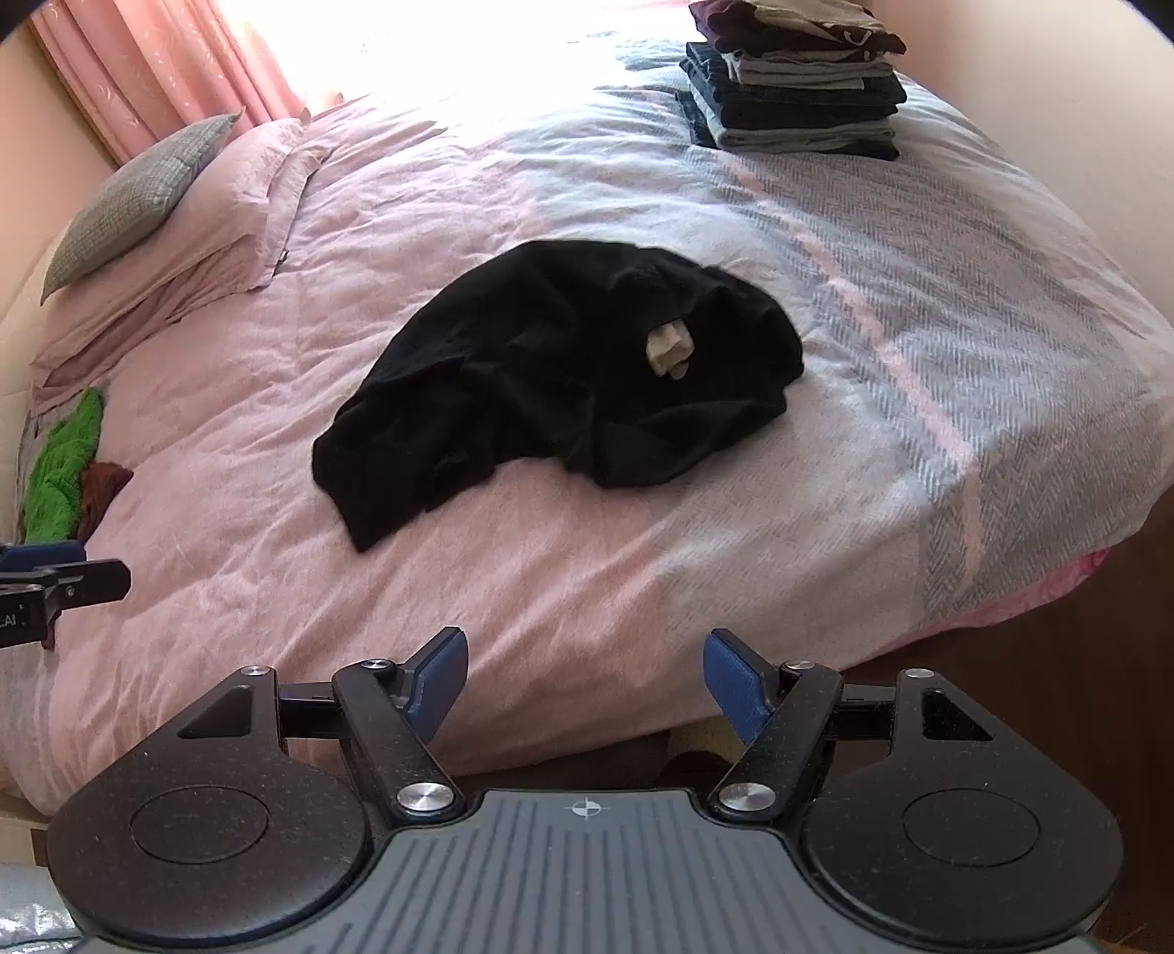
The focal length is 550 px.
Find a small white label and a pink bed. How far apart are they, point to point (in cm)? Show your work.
Small white label: at (670, 346), depth ≈ 42.3 cm
Pink bed: at (588, 573), depth ≈ 40.6 cm
Offset in the image plane ≈ 19.0 cm
Depth offset = 42.3 - 40.6 = 1.7 cm
Straight-line distance = √(offset in the image plane² + depth offset²) = √(19.0² + 1.7²) = 19.1 cm
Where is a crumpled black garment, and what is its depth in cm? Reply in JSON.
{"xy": [544, 382], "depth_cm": 44.9}
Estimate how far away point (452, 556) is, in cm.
43.3
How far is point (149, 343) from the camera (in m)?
0.729
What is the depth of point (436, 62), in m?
1.058
